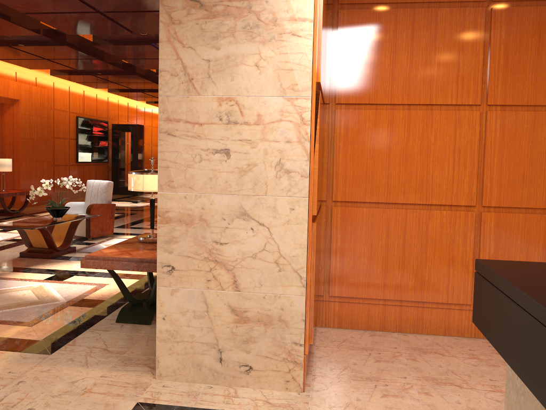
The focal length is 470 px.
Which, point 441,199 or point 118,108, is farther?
point 118,108

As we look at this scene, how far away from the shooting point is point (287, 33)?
9.14 ft

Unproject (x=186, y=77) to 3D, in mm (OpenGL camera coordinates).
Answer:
(-528, 660, -2880)

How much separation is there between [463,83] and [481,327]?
2.85 meters

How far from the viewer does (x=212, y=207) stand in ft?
9.53

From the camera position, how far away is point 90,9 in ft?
20.0

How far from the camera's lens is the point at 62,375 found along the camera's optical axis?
10.0 feet

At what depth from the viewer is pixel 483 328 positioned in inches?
51.2

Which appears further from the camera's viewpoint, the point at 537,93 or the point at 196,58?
the point at 537,93

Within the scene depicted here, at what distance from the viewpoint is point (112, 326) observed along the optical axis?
3924 millimetres

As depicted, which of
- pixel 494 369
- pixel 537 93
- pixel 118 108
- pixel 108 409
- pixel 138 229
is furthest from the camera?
pixel 118 108

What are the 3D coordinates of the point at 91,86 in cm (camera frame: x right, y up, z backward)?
(-503, 275, -1310)

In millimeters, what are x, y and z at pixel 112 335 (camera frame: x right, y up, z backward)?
(-1267, -1180, -3735)

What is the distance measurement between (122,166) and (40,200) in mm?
4440

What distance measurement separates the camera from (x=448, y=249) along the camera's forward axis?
3.82m

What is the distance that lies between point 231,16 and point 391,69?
1.55 metres

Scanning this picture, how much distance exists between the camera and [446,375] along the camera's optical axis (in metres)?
3.19

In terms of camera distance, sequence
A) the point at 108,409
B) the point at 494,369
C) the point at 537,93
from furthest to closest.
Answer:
the point at 537,93
the point at 494,369
the point at 108,409

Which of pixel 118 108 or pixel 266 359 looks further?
pixel 118 108

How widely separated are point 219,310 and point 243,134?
3.60 feet

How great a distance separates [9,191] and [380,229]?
952 centimetres

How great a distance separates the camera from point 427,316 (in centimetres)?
390

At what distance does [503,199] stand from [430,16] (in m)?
1.56
